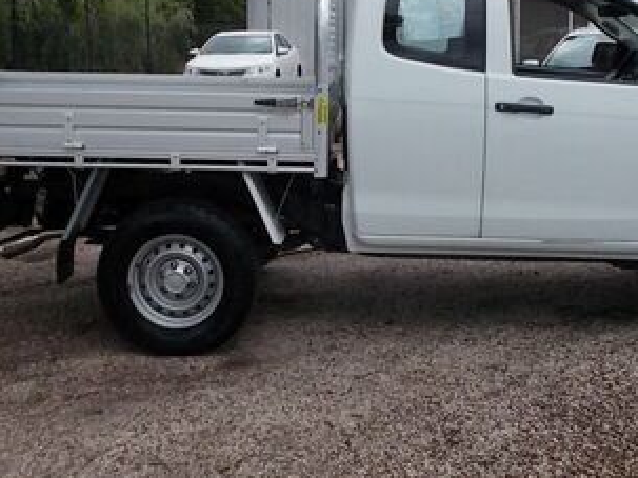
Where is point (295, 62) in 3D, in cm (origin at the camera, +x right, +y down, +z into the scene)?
(-45, -349, 2021)

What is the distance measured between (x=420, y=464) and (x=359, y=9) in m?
2.38

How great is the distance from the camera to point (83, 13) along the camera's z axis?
16.6 m

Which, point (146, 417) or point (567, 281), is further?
point (567, 281)

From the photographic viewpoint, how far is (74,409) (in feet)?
15.8

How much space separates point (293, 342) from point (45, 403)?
1370mm

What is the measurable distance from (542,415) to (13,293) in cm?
374

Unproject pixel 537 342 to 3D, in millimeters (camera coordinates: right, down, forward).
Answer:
(1181, 555, 5526)

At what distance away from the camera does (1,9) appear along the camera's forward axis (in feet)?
52.9

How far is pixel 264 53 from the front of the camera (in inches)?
750

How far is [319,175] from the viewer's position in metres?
5.21

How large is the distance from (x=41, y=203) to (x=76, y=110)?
2.64ft

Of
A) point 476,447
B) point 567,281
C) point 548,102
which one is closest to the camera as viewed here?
point 476,447

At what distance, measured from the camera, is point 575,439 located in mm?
4297

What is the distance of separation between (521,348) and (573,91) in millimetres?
1379

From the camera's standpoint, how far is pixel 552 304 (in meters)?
6.25

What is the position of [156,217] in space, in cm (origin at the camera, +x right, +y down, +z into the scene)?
(-82, -11, 533)

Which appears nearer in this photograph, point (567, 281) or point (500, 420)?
point (500, 420)

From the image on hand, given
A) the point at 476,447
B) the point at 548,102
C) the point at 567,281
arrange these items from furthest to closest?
1. the point at 567,281
2. the point at 548,102
3. the point at 476,447

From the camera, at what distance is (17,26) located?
49.8 ft

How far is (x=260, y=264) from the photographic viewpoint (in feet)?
17.9

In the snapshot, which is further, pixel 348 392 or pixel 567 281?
pixel 567 281

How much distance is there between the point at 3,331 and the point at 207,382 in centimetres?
156
